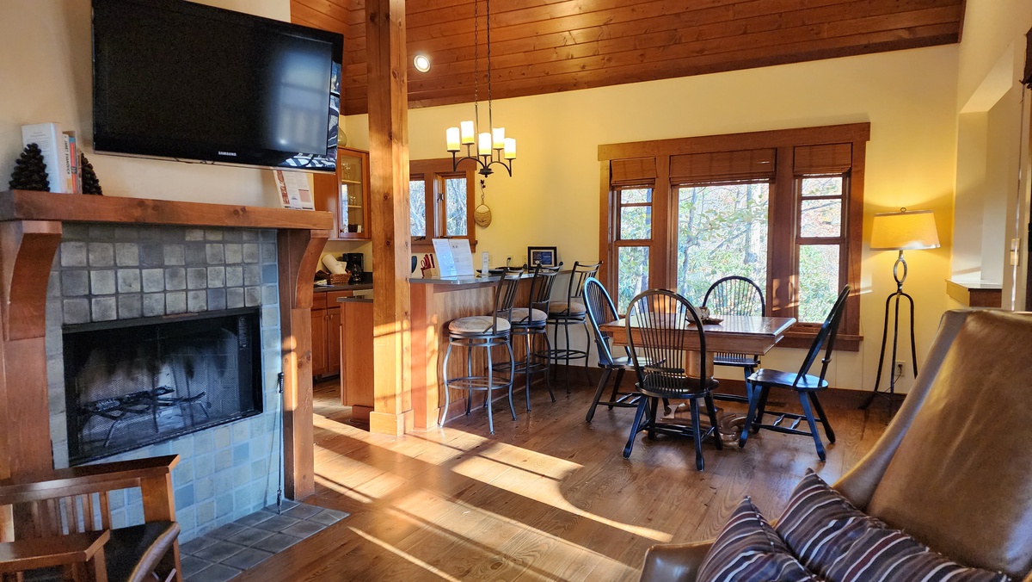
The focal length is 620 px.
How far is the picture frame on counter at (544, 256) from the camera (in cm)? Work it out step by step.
Edges: (527, 257), (557, 257)
Actual size ≈ 29.1 cm
Size in pixels = 557 - 527 = 30 px
Depth = focal length · actual size / size in pixels = 620 · 29.1 / 30 = 601.4 cm
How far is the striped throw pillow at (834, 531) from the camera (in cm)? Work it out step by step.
Edges: (808, 470), (881, 526)
Actual size ≈ 17.2 cm
Size in pixels = √((881 - 808)² + (526 - 470)²) = 92 px
Depth = focal length · actual size / size in pixels = 620 · 17.2 / 92 = 115.9 cm
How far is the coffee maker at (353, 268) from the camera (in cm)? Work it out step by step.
Edges: (353, 252), (354, 284)
Actual size ≈ 33.8 cm
Size in pixels = √((354 - 353)² + (284 - 252)²) = 32 px
Depth = focal length · actual size / size in pixels = 620 · 33.8 / 32 = 654.9 cm
